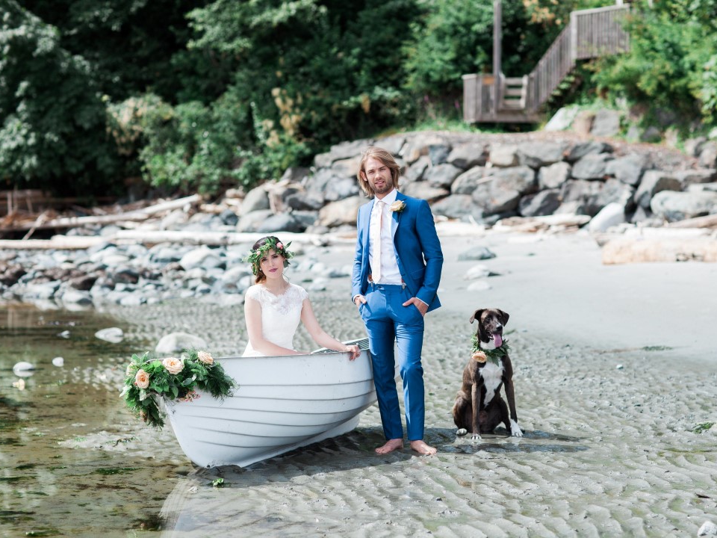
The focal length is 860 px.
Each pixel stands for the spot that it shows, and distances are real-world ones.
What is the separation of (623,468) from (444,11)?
2404 cm

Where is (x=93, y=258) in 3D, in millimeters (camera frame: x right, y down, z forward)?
(-6784, -259, 22107)

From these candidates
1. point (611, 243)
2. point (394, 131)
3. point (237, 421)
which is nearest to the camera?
point (237, 421)

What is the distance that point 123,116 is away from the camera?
3071 centimetres

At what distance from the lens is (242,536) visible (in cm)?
436

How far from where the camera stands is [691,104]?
22.1 meters

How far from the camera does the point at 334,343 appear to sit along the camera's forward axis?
5961mm

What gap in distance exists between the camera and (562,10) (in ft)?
90.2

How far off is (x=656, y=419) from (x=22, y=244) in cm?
2211

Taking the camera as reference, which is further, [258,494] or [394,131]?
[394,131]

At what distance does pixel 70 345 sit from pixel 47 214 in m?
18.5

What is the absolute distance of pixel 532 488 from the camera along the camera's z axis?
4.82 meters

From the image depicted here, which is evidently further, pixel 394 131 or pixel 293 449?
pixel 394 131

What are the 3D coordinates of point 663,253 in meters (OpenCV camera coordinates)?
(4.53, -0.23, 12.84)

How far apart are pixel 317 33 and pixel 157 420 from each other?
26245 mm

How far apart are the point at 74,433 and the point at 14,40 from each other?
26.6 meters

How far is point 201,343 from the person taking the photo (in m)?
10.3

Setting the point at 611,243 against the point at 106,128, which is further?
the point at 106,128

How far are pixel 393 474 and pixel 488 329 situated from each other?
1.19m

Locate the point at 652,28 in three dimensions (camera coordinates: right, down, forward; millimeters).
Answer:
(7445, -6102, 21894)

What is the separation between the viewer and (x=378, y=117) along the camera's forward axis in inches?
1157

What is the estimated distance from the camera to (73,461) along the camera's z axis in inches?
234

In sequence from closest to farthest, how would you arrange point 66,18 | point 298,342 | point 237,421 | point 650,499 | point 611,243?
1. point 650,499
2. point 237,421
3. point 298,342
4. point 611,243
5. point 66,18
